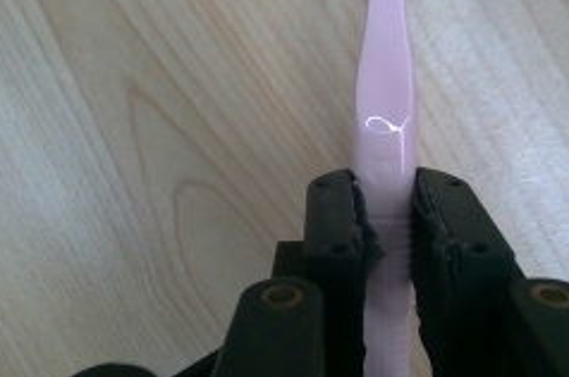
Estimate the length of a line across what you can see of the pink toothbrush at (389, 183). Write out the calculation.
Actual size: about 1.1 cm
Endpoints: (357, 183), (412, 184)
Apparent size = sqrt((412 - 357)^2 + (184 - 183)^2) = 55 px
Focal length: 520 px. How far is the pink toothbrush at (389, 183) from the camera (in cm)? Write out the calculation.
Depth = focal length * actual size / apparent size = 520 * 1.1 / 55 = 10.4 cm
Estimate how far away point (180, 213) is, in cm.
14.4
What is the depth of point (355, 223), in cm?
8.5
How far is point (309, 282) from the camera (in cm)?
7.5
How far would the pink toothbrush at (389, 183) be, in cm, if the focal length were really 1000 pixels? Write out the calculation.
Depth = focal length * actual size / apparent size = 1000 * 1.1 / 55 = 20.0 cm
